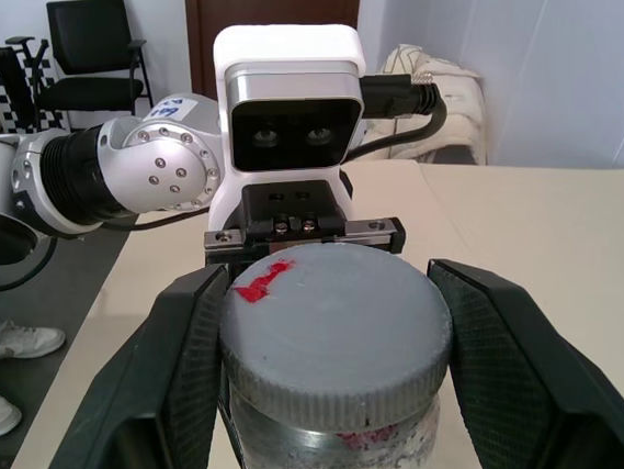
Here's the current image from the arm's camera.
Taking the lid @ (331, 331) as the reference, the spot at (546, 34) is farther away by 87 cm.
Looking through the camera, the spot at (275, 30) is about 13 cm away.
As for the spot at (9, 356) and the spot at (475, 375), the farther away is the spot at (9, 356).
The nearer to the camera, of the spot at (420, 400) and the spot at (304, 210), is the spot at (420, 400).
